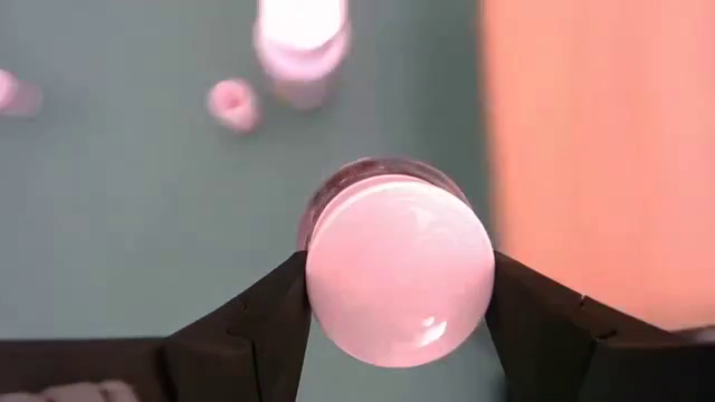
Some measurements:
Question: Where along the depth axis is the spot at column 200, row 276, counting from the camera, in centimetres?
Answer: ~34.4 cm.

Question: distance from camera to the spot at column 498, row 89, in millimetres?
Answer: ~242 mm.

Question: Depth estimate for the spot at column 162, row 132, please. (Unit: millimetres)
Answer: ~338 mm.

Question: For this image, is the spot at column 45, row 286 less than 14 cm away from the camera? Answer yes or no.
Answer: No.

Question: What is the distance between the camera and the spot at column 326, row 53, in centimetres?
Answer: ~26.1 cm.

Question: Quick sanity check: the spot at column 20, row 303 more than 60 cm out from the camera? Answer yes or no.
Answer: No.

